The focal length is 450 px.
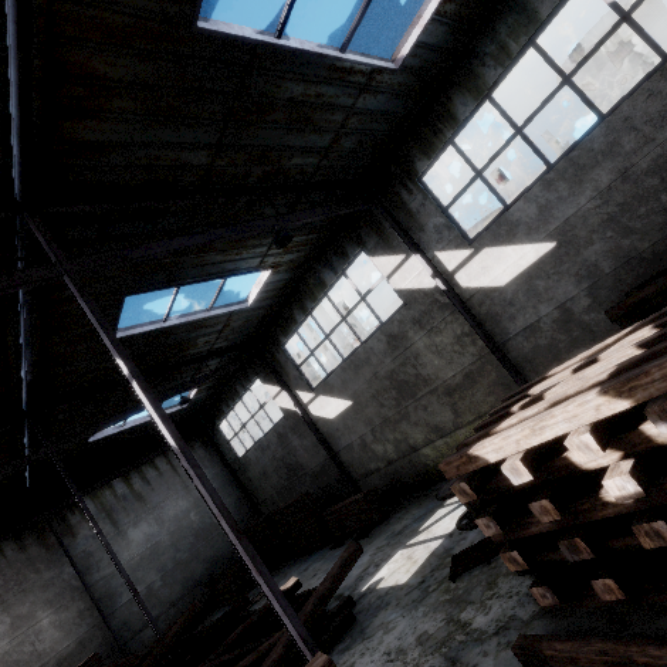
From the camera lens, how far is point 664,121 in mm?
8171

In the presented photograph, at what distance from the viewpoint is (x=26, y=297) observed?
835 cm

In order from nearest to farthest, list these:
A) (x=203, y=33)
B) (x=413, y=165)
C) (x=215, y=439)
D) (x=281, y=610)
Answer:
(x=281, y=610), (x=203, y=33), (x=413, y=165), (x=215, y=439)

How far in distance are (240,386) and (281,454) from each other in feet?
11.4

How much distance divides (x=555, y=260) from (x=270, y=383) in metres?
11.5

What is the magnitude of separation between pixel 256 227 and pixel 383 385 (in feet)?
22.8

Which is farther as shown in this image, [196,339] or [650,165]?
[196,339]

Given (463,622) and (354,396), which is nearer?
(463,622)

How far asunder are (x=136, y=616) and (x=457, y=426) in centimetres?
1535

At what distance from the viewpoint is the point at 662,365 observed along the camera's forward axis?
3.70 meters

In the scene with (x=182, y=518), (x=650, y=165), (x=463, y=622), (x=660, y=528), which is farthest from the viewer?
(x=182, y=518)

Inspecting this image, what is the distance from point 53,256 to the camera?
6641 millimetres

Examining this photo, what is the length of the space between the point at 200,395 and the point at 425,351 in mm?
11566

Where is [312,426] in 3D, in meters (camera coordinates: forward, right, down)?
(16.99, -0.82, 3.57)

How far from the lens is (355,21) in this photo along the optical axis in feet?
25.9

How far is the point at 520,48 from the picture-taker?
9.21m

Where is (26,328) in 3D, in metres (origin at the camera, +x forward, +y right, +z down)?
(9.09, -6.34, -0.08)

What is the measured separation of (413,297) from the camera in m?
12.5

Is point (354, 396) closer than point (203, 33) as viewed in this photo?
No

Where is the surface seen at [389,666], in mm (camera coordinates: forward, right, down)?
(6121, 783, 4710)

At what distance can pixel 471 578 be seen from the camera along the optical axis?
7.02m

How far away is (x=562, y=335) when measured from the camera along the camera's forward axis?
10.3m

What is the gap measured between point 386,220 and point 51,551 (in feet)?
59.2
